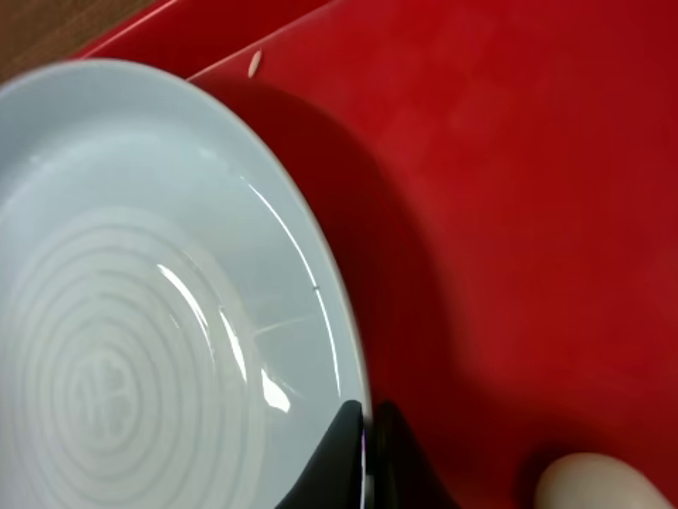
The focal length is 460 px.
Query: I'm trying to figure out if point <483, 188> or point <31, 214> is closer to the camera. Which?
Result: point <483, 188>
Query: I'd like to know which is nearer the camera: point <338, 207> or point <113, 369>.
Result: point <338, 207>
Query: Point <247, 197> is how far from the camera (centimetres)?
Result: 12.4
